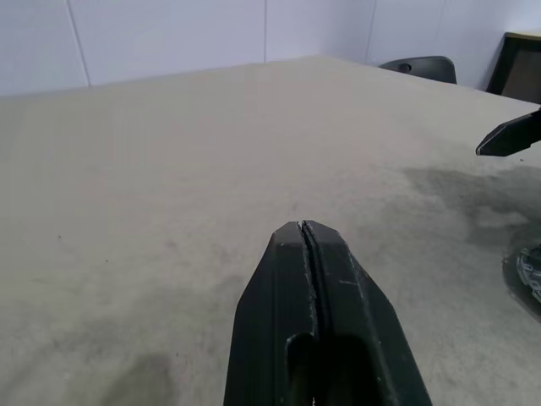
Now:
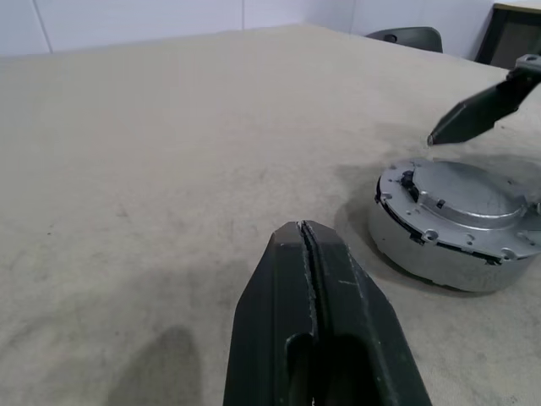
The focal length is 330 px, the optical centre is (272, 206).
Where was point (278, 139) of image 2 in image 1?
[306, 170]
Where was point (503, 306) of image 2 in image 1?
[528, 334]
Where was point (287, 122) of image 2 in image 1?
[314, 153]
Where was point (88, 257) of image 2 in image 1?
[143, 280]
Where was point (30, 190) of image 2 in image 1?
[84, 216]
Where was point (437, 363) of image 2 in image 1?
[468, 385]
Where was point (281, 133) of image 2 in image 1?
[308, 164]
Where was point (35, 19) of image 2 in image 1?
[78, 56]
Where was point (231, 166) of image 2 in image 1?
[265, 196]
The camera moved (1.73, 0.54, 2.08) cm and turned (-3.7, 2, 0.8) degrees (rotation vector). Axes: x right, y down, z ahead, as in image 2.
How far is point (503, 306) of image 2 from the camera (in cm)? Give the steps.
Same point in image 1: (528, 334)
Lens distortion: too large to triangulate
Depth by eye ≈ 16.8 cm
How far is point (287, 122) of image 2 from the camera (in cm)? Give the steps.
Same point in image 1: (314, 153)
Lens distortion: small
With the camera's turn undone = (314, 153) rotated by (3.7, -2, -0.8) degrees = (302, 131)
Disparity in x = 302 − 287 = 15 px
Pixels from centre = 302 − 272 = 30 px
Depth = (focal length × move right − pixels from centre × move ahead) / disparity = (330 × 1.73 − 30 × 2.08) / 15 = (570.9 − 62.4) / 15 = 508.5 / 15 = 33.9 cm
